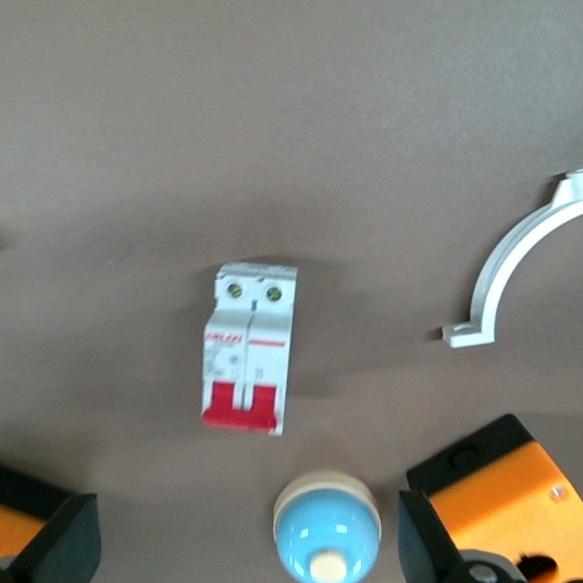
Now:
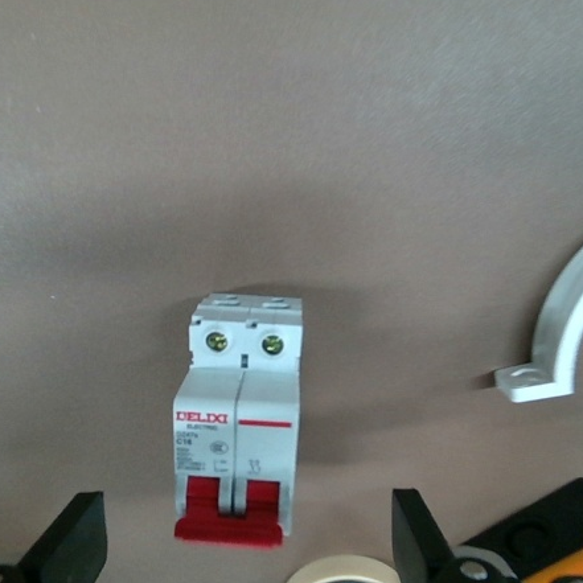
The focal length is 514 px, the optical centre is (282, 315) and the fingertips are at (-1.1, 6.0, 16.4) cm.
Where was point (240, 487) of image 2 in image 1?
[248, 390]
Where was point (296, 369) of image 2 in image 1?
[290, 313]
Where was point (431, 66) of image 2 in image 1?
[395, 99]
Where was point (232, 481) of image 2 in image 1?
[243, 386]
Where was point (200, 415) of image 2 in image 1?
[222, 337]
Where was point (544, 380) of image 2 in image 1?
[475, 331]
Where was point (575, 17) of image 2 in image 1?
[499, 67]
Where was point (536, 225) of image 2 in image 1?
[472, 216]
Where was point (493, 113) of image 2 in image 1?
[440, 133]
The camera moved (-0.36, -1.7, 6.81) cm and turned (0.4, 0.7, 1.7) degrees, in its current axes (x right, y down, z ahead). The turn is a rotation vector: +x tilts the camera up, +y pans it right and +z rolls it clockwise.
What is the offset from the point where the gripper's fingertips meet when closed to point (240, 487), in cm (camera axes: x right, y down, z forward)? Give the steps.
Same point in image 1: (248, 390)
Lens distortion: small
Corrected for the turn = (248, 390) rotated by (-0.4, -0.7, -1.7) degrees = (244, 395)
Parallax in y = 395 - 487 = -92 px
Pixels from centre = 395 - 315 = 80 px
Depth = (focal length * move down - pixels from centre * move ahead) / parallax = (514 * (-1.7) - 80 * 6.81) / (-92) = (-873.8 - 544.8) / (-92) = -1418.6 / (-92) = 15.4 cm
Right of the camera = (x - centre x) * depth / focal length = (240 - 282) * 15.4 / 514 = -1.3 cm
Down from the camera = (y - centre y) * depth / focal length = (487 - 315) * 15.4 / 514 = 5.2 cm
From the fingertips = (right, down, depth) - fingertips = (-1.3, 5.2, 15.4) - (-1.1, 6.0, 16.4) = (-0.2, -0.8, -1.0) cm
Would closing now pinch that exact spot? yes
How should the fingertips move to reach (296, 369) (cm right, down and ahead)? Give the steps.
Same point in image 1: (290, 313)
Lens distortion: small
Corrected for the turn = (290, 313) rotated by (-0.4, -0.7, -1.7) degrees = (284, 316)
Parallax in y = 316 - 369 = -53 px
Pixels from centre = 316 - 315 = 1 px
Depth = (focal length * move down - pixels from centre * move ahead) / parallax = (514 * (-1.7) - 1 * 6.81) / (-53) = (-873.8 - 6.81) / (-53) = -880.61 / (-53) = 16.6 cm
Right of the camera = (x - centre x) * depth / focal length = (296 - 282) * 16.6 / 514 = 0.5 cm
Down from the camera = (y - centre y) * depth / focal length = (369 - 315) * 16.6 / 514 = 1.7 cm
From the fingertips = (right, down, depth) - fingertips = (0.5, 1.7, 16.6) - (-1.1, 6.0, 16.4) = (1.6, -4.3, 0.2) cm
Would closing now pinch that exact spot? no
